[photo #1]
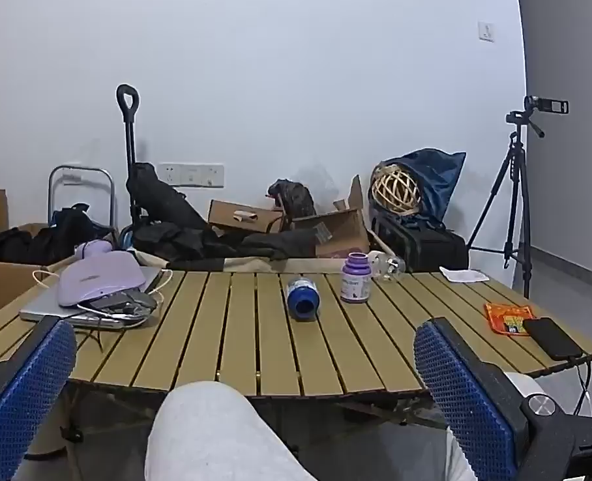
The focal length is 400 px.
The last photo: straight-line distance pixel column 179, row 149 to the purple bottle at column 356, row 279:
0.95m
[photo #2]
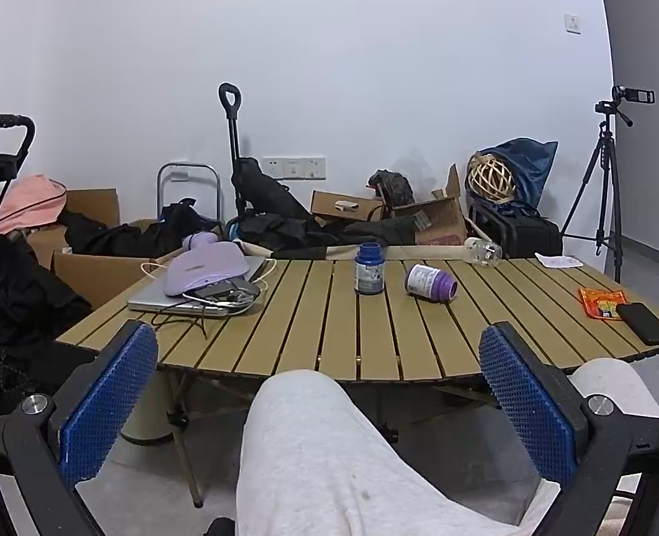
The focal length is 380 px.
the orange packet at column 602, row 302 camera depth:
0.66m
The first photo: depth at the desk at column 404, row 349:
0.66m
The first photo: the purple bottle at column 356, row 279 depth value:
0.84m
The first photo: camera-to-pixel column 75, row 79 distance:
1.34m
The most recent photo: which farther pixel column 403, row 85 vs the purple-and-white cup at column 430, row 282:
Pixel column 403, row 85
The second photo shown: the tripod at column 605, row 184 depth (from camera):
1.20m
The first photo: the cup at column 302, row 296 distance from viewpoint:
0.75m
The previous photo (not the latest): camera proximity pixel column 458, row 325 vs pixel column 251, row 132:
Pixel column 458, row 325
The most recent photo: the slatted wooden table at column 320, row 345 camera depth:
0.61m
